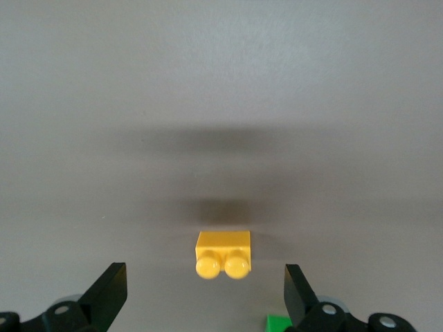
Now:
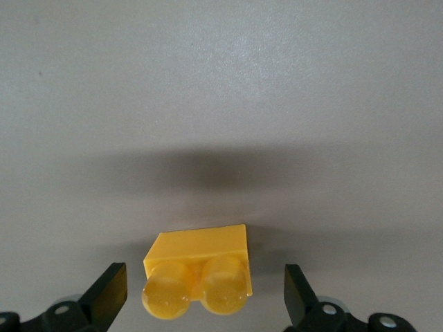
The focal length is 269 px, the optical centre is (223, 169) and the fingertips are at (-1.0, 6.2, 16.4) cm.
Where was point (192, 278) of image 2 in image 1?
[220, 259]
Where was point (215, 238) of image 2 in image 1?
[232, 238]
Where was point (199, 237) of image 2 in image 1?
[223, 237]
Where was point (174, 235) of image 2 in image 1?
[209, 234]
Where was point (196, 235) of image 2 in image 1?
[220, 235]
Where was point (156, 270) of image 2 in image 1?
[202, 253]
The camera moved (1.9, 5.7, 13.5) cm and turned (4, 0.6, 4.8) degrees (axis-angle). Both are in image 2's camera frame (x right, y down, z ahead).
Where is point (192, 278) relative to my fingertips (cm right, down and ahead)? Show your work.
In image 1: (220, 259)
Lens distortion: small, but there's too little parallax to triangulate reliably
Estimated depth ≈ 15.1 cm
Right of the camera = (x − centre x) × depth ÷ focal length = (192 − 223) × 15.1 ÷ 269 = -1.7 cm
Down from the camera = (y − centre y) × depth ÷ focal length = (278 − 169) × 15.1 ÷ 269 = 6.1 cm
Offset = (right, down, depth) − fingertips = (-1.7, 6.1, 15.1) − (-1.0, 6.2, 16.4) = (-0.7, -0.1, -1.3) cm
Is that point where the fingertips would close? yes
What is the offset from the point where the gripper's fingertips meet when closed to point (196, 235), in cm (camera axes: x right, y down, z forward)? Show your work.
In image 1: (220, 235)
Lens distortion: small
With the camera's turn undone = (220, 235) rotated by (-4, -0.6, -4.8) degrees = (224, 255)
Disparity in x = 224 − 196 = 28 px
Pixels from centre = 224 − 223 = 1 px
Depth = (focal length × move right − pixels from centre × move ahead) ÷ disparity = (269 × 1.9 − 1 × 13.5) ÷ 28 = (511.1 − 13.5) ÷ 28 = 497.6 ÷ 28 = 17.8 cm
Right of the camera = (x − centre x) × depth ÷ focal length = (196 − 223) × 17.8 ÷ 269 = -1.8 cm
Down from the camera = (y − centre y) × depth ÷ focal length = (235 − 169) × 17.8 ÷ 269 = 4.4 cm
Offset = (right, down, depth) − fingertips = (-1.8, 4.4, 17.8) − (-1.0, 6.2, 16.4) = (-0.8, -1.8, 1.4) cm
Is that point where the fingertips would close? no
